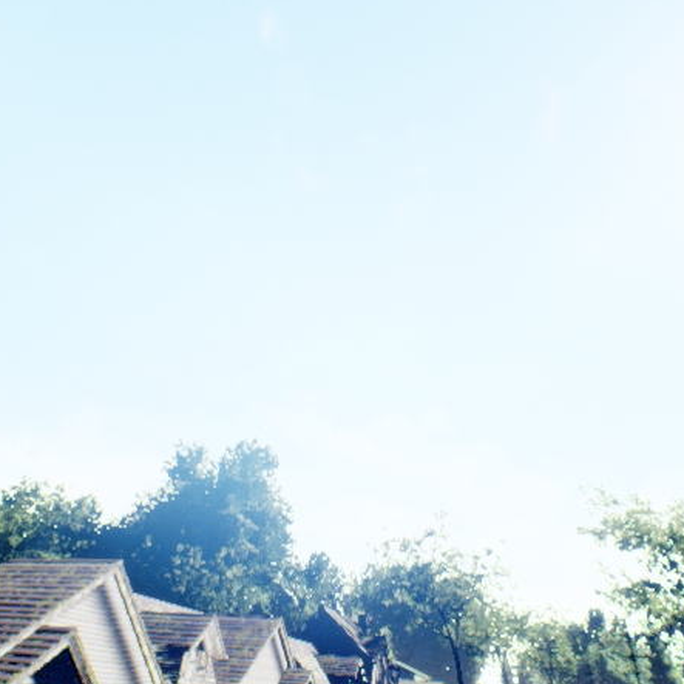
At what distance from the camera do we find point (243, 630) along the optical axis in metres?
29.1

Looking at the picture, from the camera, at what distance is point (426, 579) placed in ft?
196

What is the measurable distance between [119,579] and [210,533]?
51329 millimetres

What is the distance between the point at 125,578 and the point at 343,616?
4205cm

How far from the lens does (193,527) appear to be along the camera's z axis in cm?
7356

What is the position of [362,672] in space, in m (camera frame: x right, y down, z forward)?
(1.59, 28.81, 42.48)

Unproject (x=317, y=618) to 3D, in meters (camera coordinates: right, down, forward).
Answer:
(-2.66, 28.42, 49.86)

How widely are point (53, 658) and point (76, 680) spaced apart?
1.32m

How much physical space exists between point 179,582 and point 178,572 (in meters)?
4.43

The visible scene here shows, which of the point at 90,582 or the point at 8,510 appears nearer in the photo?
the point at 90,582

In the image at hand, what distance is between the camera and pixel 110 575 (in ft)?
59.4

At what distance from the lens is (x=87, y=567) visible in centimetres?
1839

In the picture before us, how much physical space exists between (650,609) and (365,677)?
32991 mm

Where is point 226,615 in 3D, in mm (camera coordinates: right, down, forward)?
(-7428, 17573, 31004)

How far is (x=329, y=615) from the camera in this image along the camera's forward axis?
49307 mm

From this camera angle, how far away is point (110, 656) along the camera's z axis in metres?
18.1

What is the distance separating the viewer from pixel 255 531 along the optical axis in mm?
78058

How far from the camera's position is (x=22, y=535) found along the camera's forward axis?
67524mm

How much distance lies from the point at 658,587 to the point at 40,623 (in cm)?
3638
